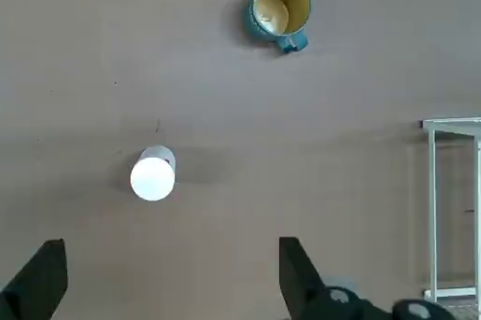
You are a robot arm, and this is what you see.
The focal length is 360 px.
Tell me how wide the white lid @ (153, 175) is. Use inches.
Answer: roughly 2.2 inches
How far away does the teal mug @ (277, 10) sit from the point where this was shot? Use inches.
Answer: roughly 22.2 inches
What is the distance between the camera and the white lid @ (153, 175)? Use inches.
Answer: roughly 18.6 inches
